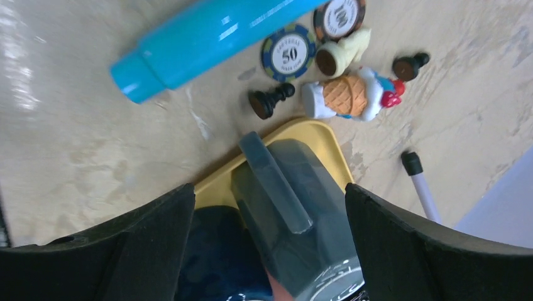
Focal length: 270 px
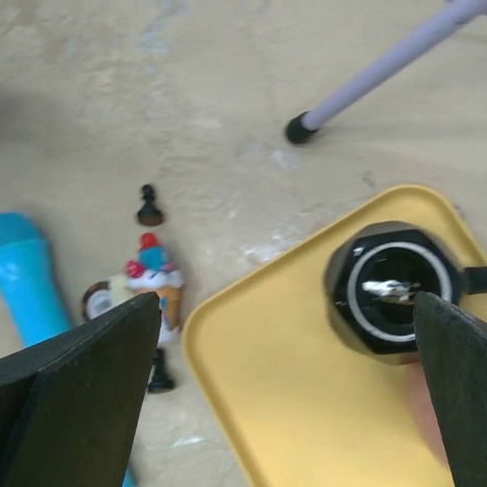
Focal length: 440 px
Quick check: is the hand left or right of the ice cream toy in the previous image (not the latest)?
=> Left
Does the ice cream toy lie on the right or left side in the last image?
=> Left
